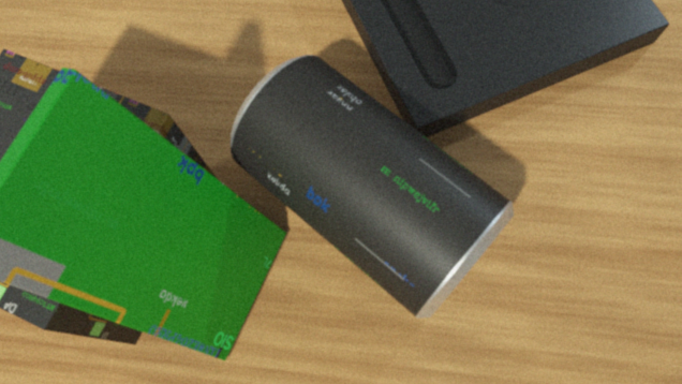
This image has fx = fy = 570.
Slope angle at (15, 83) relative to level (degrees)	0°
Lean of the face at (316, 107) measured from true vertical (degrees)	84°
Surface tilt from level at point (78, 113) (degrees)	66°
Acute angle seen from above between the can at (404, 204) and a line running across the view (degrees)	41°
